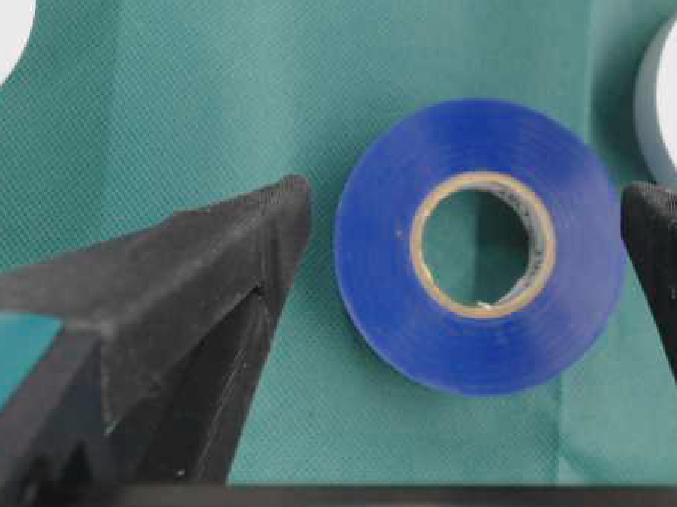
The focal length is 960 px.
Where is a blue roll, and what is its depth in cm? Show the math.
Position in the image: (490, 145)
Endpoints: (480, 100), (480, 394)
Span in the image = 394 - 100 = 294 px
Physical span ≈ 7.0 cm
Depth = focal length · physical span / span in the image = 960 · 7.0 / 294 = 22.9 cm
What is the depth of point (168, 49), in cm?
24.3
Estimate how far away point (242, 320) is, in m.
0.142
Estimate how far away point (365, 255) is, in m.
0.223
